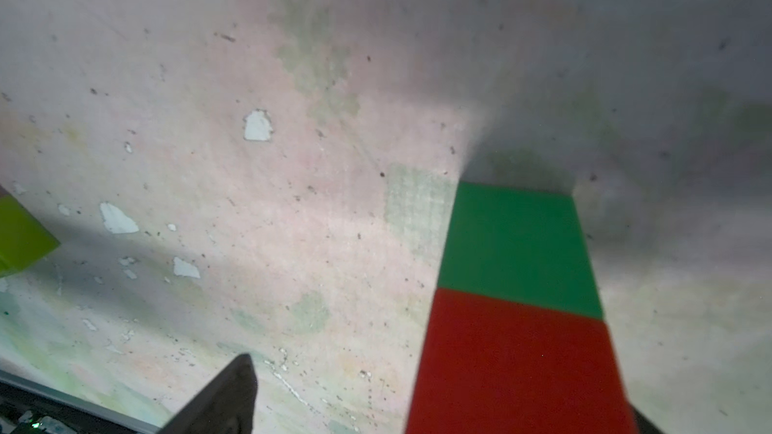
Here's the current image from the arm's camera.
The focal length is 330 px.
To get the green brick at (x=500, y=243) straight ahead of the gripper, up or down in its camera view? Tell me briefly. Needs to go up.
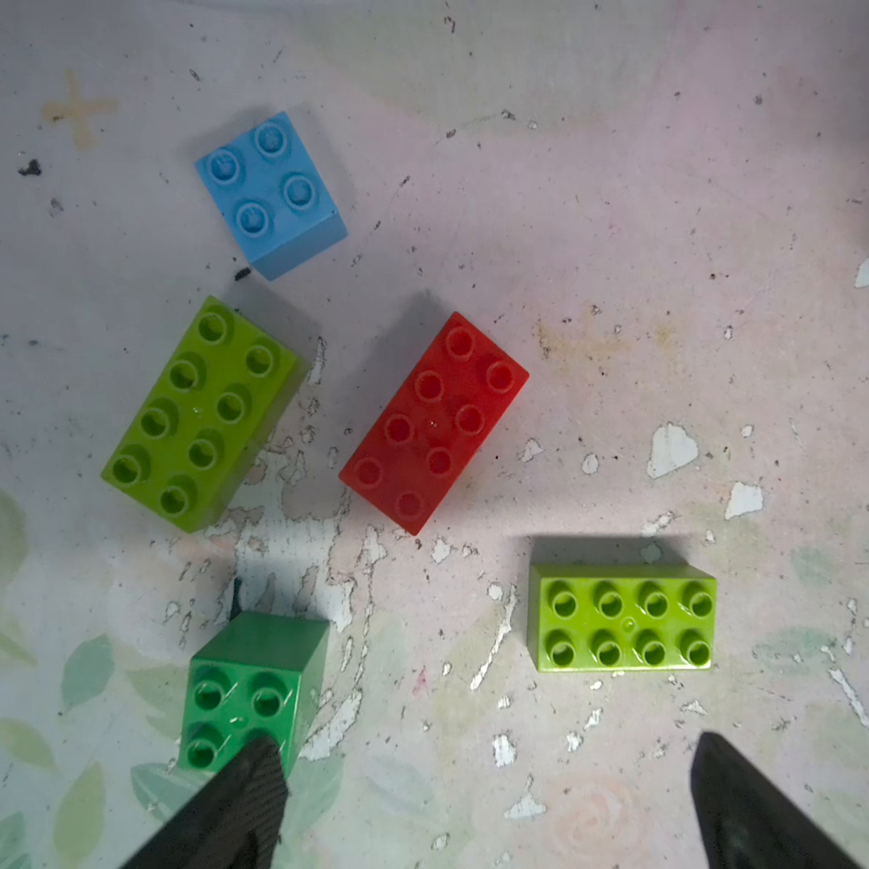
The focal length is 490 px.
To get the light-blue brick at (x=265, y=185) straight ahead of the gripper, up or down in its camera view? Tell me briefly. Needs to go up.
